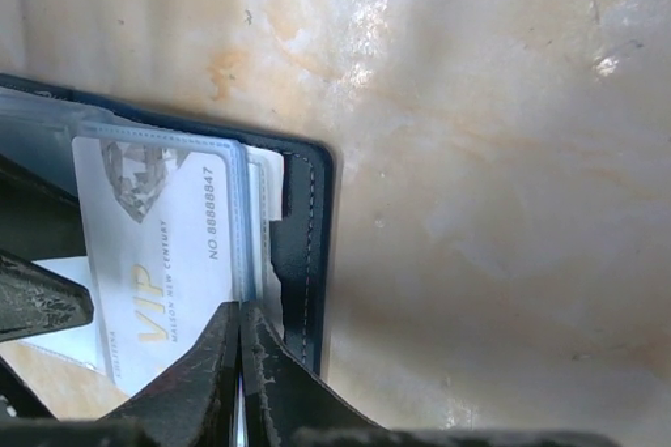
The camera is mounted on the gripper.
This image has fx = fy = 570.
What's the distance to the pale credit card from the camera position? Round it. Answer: 15 cm.
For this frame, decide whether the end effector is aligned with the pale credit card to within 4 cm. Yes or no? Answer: Yes.
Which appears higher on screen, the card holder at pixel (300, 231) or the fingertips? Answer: The card holder at pixel (300, 231).
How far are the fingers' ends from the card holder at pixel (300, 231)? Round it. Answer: 3 cm.
